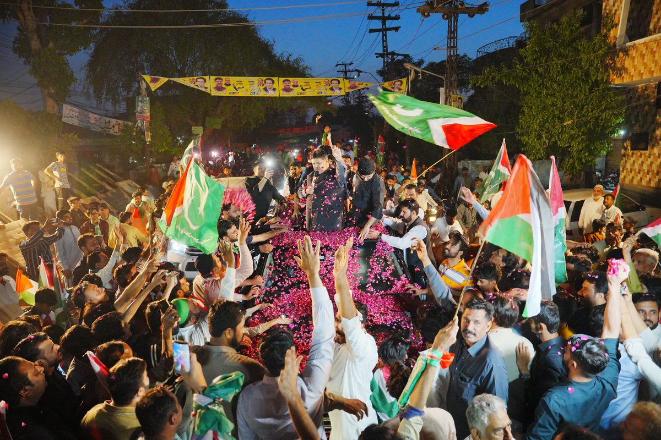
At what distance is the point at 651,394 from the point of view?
3.60 meters

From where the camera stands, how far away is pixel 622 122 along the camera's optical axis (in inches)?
661

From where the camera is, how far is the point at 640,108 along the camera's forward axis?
53.4 ft

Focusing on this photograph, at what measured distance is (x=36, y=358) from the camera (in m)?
3.75

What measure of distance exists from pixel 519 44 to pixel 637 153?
13876 mm

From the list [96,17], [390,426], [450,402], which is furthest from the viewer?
[96,17]

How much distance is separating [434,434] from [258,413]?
1125 millimetres

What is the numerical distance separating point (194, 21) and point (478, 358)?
2775 cm

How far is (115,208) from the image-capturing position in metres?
18.2

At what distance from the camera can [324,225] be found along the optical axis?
578 centimetres

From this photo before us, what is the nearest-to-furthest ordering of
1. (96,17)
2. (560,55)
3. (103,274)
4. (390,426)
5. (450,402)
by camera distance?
(390,426)
(450,402)
(103,274)
(560,55)
(96,17)

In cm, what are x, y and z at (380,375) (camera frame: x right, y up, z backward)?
(38, -118, -374)

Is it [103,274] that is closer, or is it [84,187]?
[103,274]

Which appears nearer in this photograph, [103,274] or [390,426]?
[390,426]

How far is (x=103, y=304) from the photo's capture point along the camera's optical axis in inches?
190

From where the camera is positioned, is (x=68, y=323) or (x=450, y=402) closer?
(x=450, y=402)

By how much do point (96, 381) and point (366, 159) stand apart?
388 cm

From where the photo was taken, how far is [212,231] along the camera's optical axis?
5.42 m

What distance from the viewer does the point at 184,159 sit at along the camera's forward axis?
26.0ft

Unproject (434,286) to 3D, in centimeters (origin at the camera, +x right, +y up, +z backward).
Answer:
(102, -66, -482)

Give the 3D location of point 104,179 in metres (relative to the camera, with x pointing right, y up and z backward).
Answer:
(-10.41, 1.87, -22.67)

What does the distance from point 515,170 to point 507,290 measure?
1790mm

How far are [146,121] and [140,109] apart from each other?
1.65 feet
